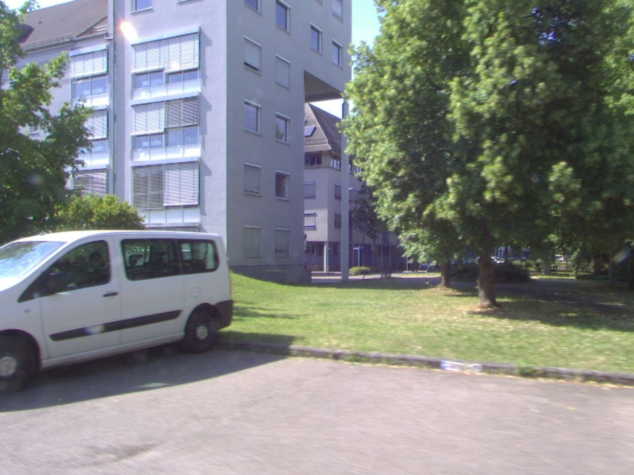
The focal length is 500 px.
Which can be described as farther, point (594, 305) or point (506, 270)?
point (506, 270)

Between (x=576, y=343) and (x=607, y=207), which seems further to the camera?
(x=607, y=207)

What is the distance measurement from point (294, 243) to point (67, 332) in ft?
75.4

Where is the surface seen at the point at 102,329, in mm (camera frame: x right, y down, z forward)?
(-2806, 1165, 6755)

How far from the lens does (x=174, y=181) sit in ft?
84.8

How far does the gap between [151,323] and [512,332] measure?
6.45 metres

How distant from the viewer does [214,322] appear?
28.0 ft

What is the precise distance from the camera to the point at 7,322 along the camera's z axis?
584 cm

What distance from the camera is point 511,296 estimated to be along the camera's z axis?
18335mm

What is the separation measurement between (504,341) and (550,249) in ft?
15.7

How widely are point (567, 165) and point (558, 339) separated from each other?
3284 millimetres

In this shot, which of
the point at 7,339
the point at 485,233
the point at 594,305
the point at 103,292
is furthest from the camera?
the point at 594,305

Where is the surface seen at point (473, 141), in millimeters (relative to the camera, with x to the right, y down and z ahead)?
(3391, -2003, 10759)

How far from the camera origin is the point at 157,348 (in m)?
8.69

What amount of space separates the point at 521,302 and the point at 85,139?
1363cm

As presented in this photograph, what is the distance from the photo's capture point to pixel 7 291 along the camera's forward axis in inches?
232

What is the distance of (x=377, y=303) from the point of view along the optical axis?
51.0ft

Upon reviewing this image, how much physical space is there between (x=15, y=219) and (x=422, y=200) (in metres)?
10.5

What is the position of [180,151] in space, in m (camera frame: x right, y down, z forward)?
(-6.83, -4.17, 25.92)

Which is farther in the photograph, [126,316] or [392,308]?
[392,308]

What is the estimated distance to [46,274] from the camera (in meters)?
6.25

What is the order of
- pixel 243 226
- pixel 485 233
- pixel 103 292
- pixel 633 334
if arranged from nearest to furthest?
pixel 103 292 < pixel 633 334 < pixel 485 233 < pixel 243 226

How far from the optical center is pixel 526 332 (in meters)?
9.43
